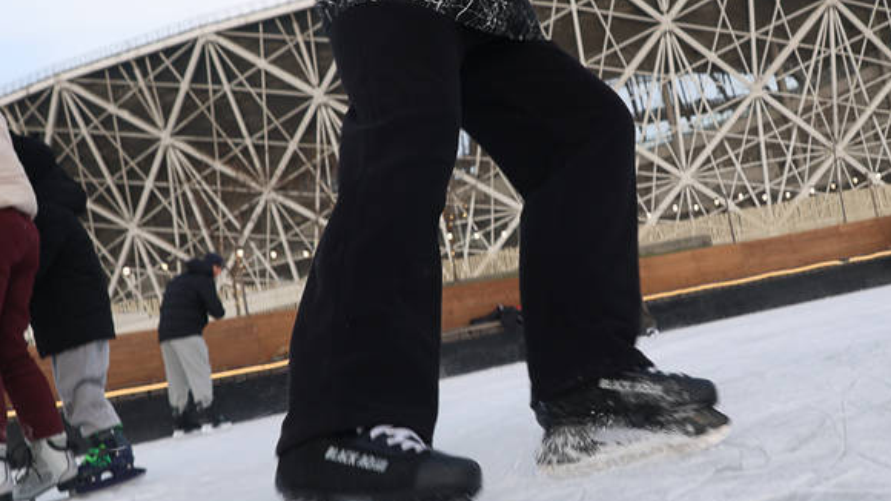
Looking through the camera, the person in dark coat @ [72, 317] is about 149.2 inches away.
